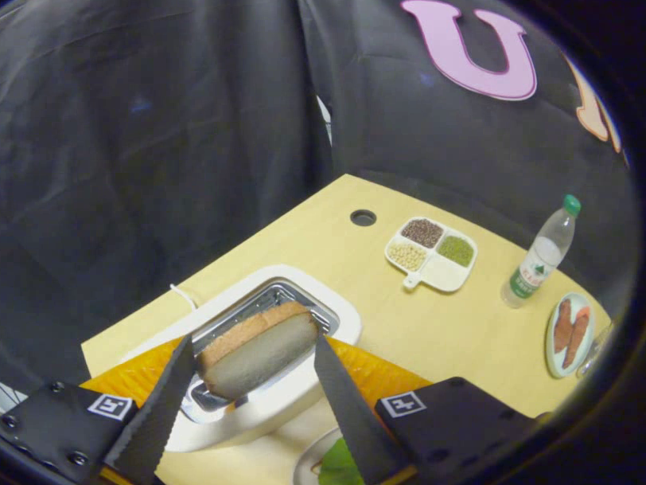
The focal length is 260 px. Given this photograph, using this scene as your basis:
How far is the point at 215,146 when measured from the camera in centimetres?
50.4

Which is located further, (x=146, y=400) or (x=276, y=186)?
(x=276, y=186)

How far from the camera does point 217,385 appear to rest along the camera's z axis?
111mm

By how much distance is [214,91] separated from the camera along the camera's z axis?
0.431 metres

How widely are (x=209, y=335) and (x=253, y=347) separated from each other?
0.220 ft

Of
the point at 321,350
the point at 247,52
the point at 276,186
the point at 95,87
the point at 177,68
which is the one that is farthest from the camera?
the point at 276,186

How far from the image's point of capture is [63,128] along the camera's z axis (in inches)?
9.44

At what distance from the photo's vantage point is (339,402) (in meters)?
0.095

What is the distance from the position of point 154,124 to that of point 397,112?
532 mm

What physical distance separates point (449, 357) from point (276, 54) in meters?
0.750

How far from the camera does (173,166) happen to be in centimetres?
45.7

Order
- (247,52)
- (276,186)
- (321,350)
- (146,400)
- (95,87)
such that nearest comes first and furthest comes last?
(146,400) → (321,350) → (95,87) → (247,52) → (276,186)

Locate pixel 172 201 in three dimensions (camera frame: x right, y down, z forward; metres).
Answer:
(-0.322, -0.103, 0.490)

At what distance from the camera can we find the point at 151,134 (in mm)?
387

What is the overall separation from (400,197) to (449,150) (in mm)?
179

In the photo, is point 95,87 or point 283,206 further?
point 283,206

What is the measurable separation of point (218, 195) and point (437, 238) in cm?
48.1

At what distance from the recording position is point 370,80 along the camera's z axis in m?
0.501

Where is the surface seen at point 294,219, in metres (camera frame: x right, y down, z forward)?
(-0.055, -0.053, 0.516)

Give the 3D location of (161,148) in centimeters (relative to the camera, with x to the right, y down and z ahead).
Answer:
(-31.2, -22.2, 41.9)

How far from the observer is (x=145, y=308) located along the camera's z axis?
344 mm

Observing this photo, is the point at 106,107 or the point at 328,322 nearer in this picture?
the point at 328,322

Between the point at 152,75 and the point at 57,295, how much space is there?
1.949 ft
